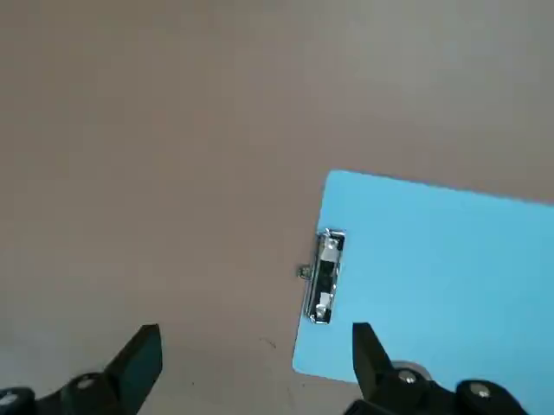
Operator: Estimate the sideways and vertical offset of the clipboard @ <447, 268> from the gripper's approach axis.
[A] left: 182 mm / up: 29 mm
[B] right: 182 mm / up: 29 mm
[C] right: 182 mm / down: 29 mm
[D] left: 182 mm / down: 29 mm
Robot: C
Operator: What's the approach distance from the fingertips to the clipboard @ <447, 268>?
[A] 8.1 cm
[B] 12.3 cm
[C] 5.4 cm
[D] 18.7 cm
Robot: D
